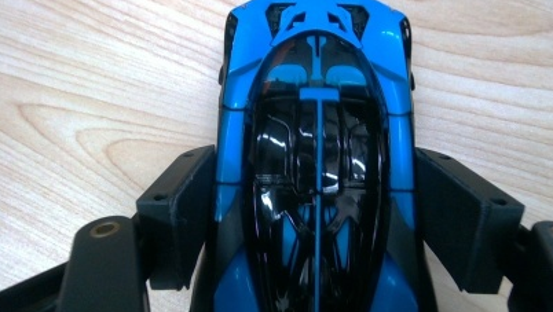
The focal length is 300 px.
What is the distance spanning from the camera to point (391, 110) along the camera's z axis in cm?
8.5

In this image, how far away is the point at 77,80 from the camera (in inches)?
5.22

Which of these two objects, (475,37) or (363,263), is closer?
(363,263)

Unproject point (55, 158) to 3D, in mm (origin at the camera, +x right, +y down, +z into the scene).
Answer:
(-90, 1, 123)

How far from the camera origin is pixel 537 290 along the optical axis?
0.06 m

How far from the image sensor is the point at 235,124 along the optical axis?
0.283 ft

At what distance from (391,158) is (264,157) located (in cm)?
3.5

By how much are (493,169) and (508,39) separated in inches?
2.41

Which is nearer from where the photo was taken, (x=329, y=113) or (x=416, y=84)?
(x=329, y=113)

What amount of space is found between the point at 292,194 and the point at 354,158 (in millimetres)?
20

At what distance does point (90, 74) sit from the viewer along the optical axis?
0.13 m

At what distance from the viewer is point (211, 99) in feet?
0.41

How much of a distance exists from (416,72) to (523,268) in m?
0.09

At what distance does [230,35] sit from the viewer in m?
0.09

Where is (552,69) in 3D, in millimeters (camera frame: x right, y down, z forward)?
(116, -36, 123)

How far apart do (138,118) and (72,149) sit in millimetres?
29

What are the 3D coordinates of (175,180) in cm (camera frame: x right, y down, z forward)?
(-2.4, 0.6, 7.2)

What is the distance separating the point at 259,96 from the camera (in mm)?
88

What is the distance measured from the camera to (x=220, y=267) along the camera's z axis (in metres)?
0.08

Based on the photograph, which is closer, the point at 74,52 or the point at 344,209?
the point at 344,209

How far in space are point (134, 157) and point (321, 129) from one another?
80 mm
